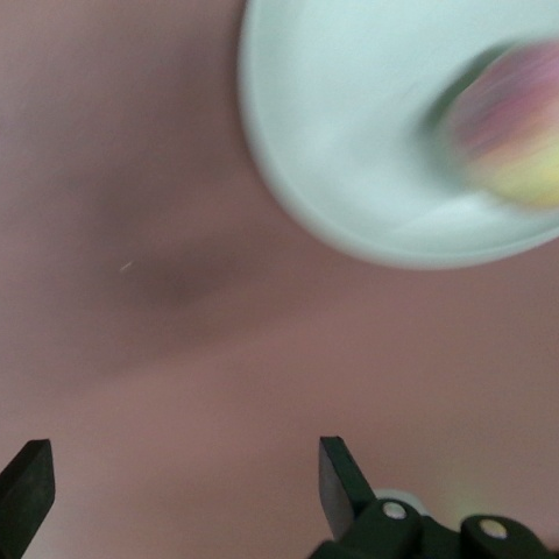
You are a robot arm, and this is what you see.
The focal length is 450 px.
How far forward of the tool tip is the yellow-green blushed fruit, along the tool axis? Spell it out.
Four centimetres
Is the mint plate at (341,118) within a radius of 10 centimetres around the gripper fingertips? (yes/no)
No
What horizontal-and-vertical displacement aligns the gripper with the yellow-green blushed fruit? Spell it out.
Right by fourteen centimetres / up by twelve centimetres
